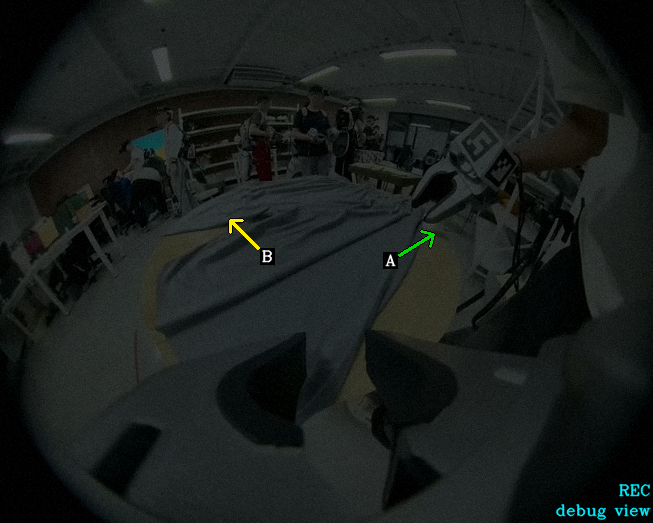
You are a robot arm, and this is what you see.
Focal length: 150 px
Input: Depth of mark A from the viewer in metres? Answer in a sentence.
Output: From the lens, mark A is about 0.276 metres away.
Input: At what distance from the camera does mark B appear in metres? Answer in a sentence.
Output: The distance between the lens and mark B is 0.251 metres.
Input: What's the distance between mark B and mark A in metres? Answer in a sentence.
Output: distance from mark B to mark A is roughly 0.391 metres
